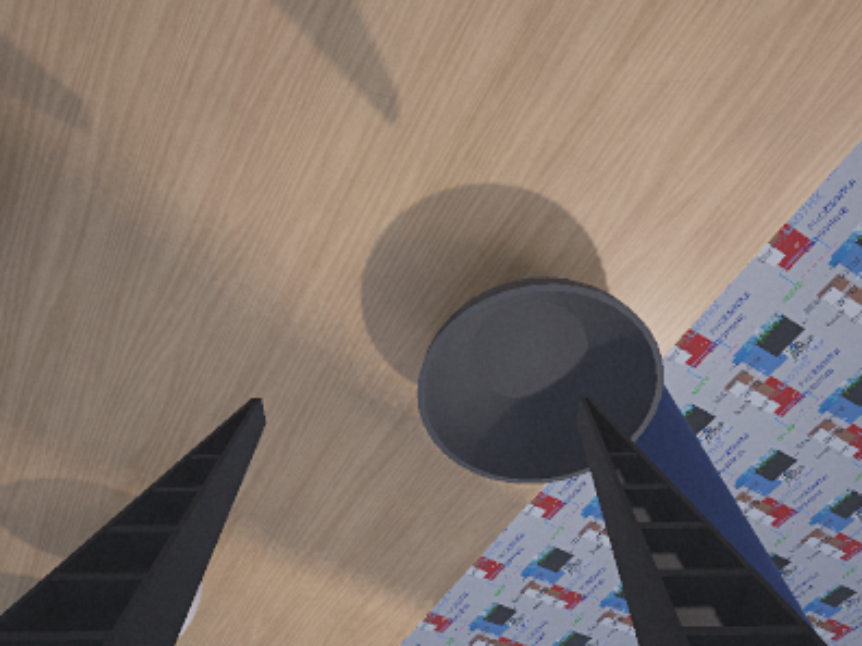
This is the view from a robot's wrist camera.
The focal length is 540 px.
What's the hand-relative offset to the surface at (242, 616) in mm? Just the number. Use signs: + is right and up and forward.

(-130, -241, 91)

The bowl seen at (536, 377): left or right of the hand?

right

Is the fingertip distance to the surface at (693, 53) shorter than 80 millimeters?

no

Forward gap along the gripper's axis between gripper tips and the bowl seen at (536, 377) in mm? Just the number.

87

